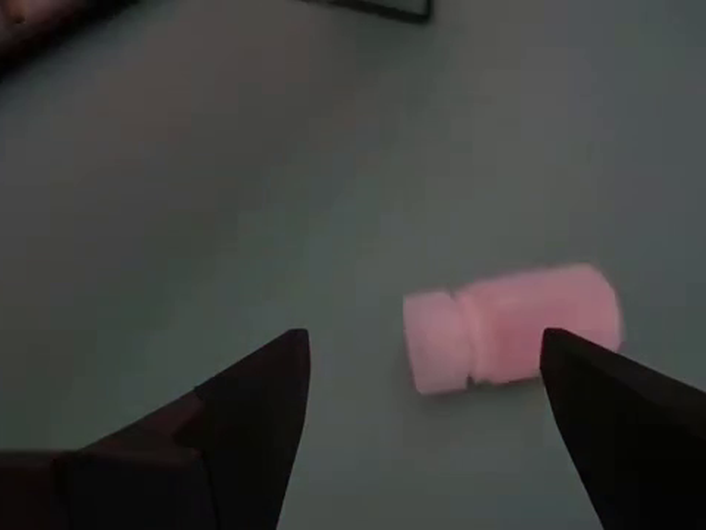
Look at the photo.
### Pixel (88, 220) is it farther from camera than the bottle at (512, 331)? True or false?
true

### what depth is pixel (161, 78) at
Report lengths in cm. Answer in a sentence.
I'd say 29.8cm.

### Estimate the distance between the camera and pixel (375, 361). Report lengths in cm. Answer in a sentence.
Pixel (375, 361) sits about 16.9cm away.

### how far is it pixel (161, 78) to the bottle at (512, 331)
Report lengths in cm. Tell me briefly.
Straight line: 26.4cm.

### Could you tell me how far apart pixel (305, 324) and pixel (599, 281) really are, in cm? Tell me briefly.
~10.3cm

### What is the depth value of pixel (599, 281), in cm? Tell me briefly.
14.4cm or so.

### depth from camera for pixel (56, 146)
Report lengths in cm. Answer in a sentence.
It's 26.5cm away.

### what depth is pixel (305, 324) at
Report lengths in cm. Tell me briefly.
18.1cm or so.

